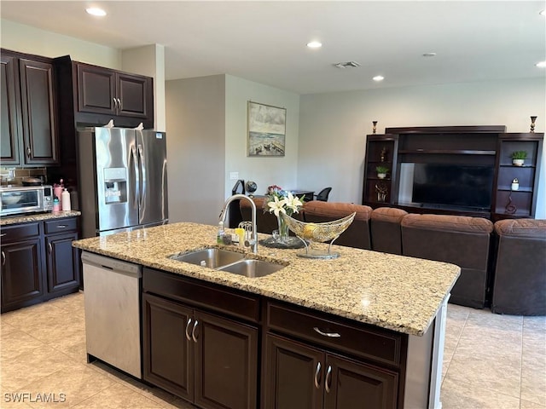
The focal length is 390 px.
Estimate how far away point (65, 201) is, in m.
4.016
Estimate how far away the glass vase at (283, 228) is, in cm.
259.4
